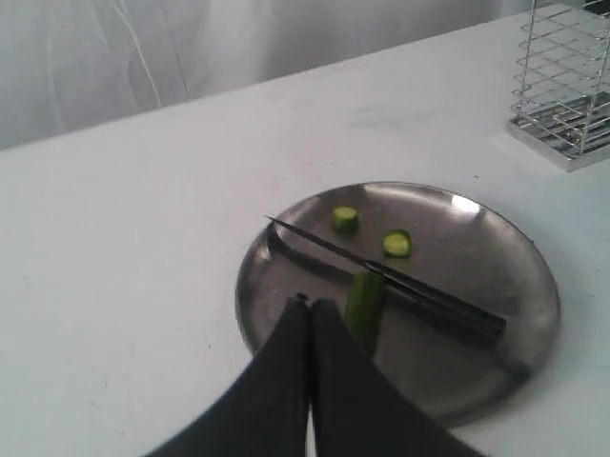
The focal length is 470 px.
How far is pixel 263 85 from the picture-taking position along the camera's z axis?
770 millimetres

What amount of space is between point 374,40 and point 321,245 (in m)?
0.542

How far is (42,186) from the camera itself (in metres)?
0.592

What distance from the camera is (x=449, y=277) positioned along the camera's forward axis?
1.325 ft

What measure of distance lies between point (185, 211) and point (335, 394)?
0.466 meters

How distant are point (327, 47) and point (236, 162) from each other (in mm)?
352

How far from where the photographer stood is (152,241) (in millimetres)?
485

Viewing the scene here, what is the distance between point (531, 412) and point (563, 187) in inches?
10.58

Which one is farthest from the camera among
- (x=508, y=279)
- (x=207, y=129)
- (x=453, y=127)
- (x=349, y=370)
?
(x=207, y=129)

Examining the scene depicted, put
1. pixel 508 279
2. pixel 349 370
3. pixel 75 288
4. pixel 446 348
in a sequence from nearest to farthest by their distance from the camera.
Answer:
1. pixel 349 370
2. pixel 446 348
3. pixel 508 279
4. pixel 75 288

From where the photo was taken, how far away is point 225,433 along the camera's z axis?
0.064 meters

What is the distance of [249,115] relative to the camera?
689 millimetres

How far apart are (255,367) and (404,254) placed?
35.8 cm

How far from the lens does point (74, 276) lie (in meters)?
0.454

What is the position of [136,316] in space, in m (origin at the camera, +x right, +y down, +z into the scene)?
(-0.144, 0.094, 0.406)

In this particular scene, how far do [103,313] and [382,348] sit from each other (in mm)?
242

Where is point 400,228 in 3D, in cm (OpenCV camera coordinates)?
(9.5, 2.1, 45.9)

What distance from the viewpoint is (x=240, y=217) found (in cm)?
50.2

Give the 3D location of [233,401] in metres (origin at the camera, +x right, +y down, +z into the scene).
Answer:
(-0.011, 0.030, 0.073)

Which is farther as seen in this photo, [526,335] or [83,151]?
[83,151]

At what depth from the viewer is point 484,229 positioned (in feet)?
1.433

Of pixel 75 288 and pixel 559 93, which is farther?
pixel 559 93
